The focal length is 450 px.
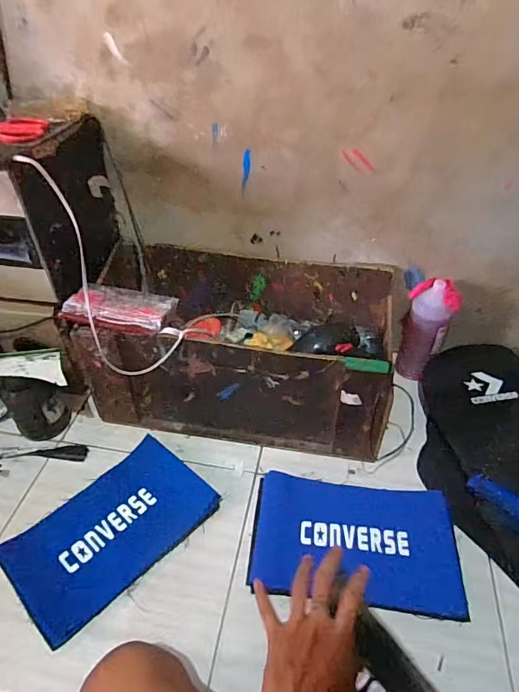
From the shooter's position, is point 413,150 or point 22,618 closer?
point 22,618

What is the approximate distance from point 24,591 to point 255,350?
0.509 m

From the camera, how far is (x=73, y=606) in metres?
0.658

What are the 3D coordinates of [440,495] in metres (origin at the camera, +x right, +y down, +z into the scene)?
(0.322, 0.267, 0.799)

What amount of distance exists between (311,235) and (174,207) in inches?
11.87

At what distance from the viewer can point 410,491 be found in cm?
81.4

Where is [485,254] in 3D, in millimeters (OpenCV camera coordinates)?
(533, -214, 1087)

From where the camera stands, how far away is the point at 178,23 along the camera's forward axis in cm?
80.5

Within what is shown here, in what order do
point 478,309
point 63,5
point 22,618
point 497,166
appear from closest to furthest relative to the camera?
1. point 22,618
2. point 63,5
3. point 497,166
4. point 478,309

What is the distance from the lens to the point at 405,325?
0.986 m

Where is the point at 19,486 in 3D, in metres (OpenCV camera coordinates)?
(-0.446, 0.261, 0.823)

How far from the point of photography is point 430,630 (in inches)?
25.60

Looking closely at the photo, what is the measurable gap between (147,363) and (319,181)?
1.625ft

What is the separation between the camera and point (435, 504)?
781 mm

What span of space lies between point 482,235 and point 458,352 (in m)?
0.299

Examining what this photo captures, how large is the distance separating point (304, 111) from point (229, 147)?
0.158m

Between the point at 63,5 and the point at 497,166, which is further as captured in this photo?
the point at 497,166

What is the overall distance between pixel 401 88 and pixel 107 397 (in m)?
0.766

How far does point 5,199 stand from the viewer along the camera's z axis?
0.722 m

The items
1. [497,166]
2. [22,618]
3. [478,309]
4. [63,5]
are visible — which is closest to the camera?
[22,618]

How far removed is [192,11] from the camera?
2.608ft

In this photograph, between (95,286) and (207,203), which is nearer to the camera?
(95,286)

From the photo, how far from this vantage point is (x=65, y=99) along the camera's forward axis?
88.4 centimetres
